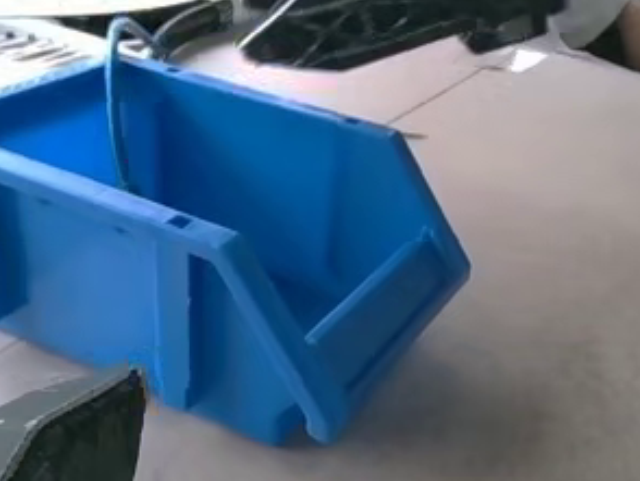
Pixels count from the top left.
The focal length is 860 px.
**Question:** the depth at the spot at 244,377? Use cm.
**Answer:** 25.4 centimetres.

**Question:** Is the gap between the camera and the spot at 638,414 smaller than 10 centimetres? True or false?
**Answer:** False.

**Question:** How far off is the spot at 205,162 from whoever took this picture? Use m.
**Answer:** 0.341 metres.

